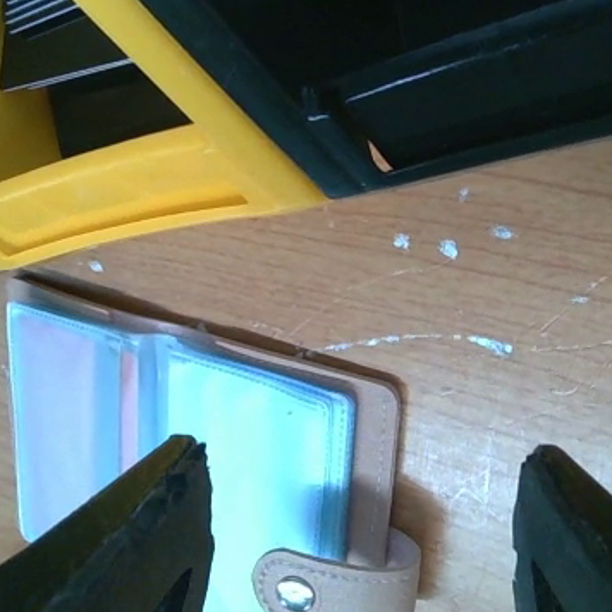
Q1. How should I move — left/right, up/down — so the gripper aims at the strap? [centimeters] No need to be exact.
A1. 1 left and 8 down

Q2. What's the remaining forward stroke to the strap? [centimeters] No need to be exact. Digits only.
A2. 3

